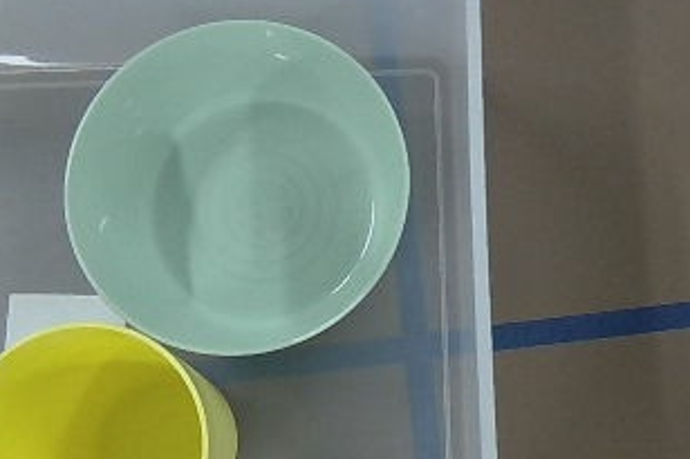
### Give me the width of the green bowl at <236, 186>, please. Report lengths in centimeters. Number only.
12.3

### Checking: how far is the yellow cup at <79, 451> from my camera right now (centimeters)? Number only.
37.3

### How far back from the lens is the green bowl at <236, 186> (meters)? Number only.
0.407

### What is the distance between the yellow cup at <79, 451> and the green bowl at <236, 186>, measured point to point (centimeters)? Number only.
11.3

